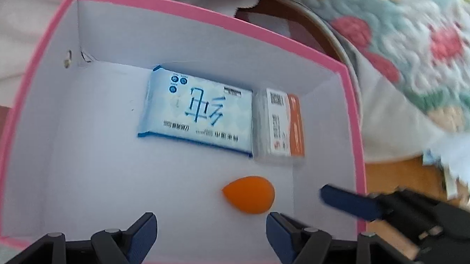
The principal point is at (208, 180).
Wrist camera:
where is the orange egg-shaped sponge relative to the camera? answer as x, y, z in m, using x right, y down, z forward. (0.041, 0.035, 0.239)
